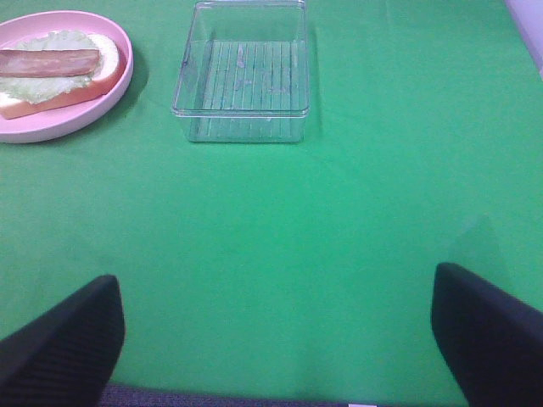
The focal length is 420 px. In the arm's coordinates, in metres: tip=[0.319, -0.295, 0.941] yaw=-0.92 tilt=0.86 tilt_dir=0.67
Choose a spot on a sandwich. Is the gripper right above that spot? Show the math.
Sandwich: pixel (51, 80)
Going straight down, the gripper lands at: (269, 374)
Gap right in the image ≈ -0.235 m
Gap up in the image ≈ 0.294 m
Image right, in the arm's axes = (cos(yaw), sin(yaw)) = (cos(-0.92), sin(-0.92)) = (0.606, -0.796)
Image up, in the arm's axes = (-sin(yaw), cos(yaw)) = (0.796, 0.606)
Move = gap right × image right + gap up × image up = -0.235 × (0.606, -0.796) + 0.294 × (0.796, 0.606) = (0.092, 0.365) m
Goal = tip + move = (0.319, -0.295) + (0.092, 0.365) = (0.411, 0.070) m
Distance to move = √(0.092² + 0.365²) = 0.376 m
Lined up (within 0.02 m)? 0.376 ≥ 0.02, so no
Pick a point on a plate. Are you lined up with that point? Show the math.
Plate: pixel (77, 127)
Going straight down, the gripper lands at: (269, 374)
Gap right in the image ≈ -0.199 m
Gap up in the image ≈ 0.238 m
Image right, in the arm's axes = (cos(yaw), sin(yaw)) = (cos(-0.92), sin(-0.92)) = (0.606, -0.796)
Image up, in the arm's axes = (-sin(yaw), cos(yaw)) = (0.796, 0.606)
Move = gap right × image right + gap up × image up = -0.199 × (0.606, -0.796) + 0.238 × (0.796, 0.606) = (0.069, 0.303) m
Goal = tip + move = (0.319, -0.295) + (0.069, 0.303) = (0.388, 0.008) m
Distance to move = √(0.069² + 0.303²) = 0.311 m
Lined up (within 0.02 m)? 0.311 ≥ 0.02, so no
